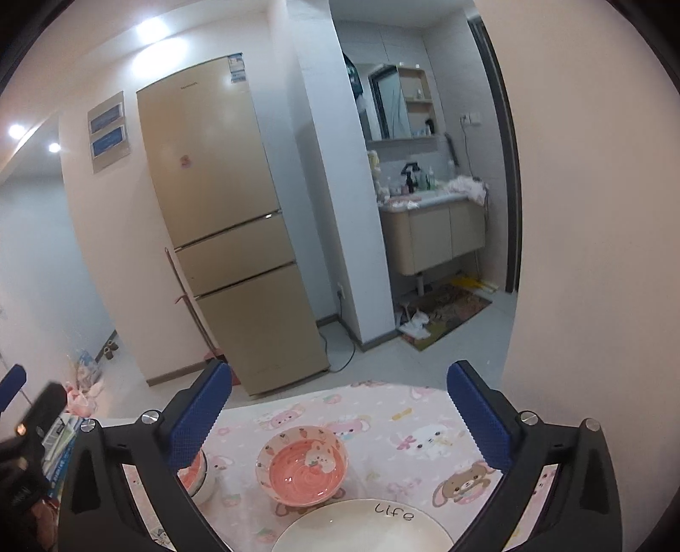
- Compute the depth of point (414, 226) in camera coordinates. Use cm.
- Looks like 138.0 centimeters.
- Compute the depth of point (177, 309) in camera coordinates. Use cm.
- Looks like 149.1 centimeters.
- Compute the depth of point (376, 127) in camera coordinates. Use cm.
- Looks like 154.8 centimeters.
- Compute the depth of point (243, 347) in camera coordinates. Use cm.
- Looks like 123.7 centimeters.
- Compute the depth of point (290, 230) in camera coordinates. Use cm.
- Looks like 164.0 centimeters.
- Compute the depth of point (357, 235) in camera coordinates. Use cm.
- Looks like 131.7 centimeters.
